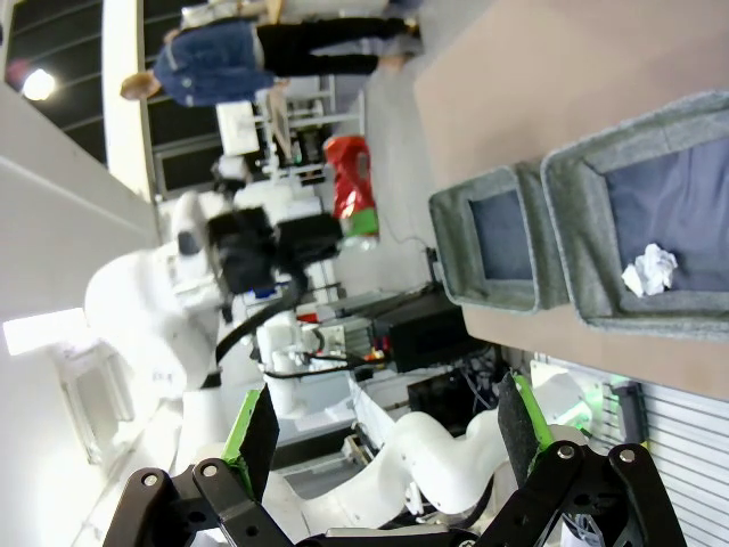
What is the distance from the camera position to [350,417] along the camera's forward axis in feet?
8.88

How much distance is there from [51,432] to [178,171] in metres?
5.08

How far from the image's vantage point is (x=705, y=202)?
324 millimetres

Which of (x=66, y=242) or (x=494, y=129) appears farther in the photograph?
(x=66, y=242)

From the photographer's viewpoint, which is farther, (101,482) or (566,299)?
(101,482)

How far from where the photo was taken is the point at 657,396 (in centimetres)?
58.7

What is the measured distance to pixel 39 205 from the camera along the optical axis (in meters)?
2.13

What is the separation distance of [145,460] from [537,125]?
3497 millimetres

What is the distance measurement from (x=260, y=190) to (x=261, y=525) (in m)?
6.38

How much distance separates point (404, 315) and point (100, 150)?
5.90 meters

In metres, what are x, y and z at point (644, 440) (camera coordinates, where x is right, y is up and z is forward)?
(0.510, -0.281, 0.597)

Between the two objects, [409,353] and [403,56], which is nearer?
[409,353]

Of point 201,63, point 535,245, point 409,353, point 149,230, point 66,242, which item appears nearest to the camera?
point 535,245

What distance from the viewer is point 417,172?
2971mm

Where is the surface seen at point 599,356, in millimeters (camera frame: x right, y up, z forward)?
(353, -106, 548)

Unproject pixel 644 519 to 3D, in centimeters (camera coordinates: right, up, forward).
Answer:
(6.1, -5.1, 6.5)

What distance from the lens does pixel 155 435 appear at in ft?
10.92

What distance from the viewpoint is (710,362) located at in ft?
1.17

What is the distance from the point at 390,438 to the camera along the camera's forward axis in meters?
0.78

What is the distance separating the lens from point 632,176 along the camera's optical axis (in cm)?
41.5

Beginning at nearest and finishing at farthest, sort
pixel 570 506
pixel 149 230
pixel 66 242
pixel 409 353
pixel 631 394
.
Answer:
pixel 570 506 → pixel 631 394 → pixel 409 353 → pixel 66 242 → pixel 149 230

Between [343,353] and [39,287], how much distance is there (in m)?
1.89

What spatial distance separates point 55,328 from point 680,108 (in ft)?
9.34
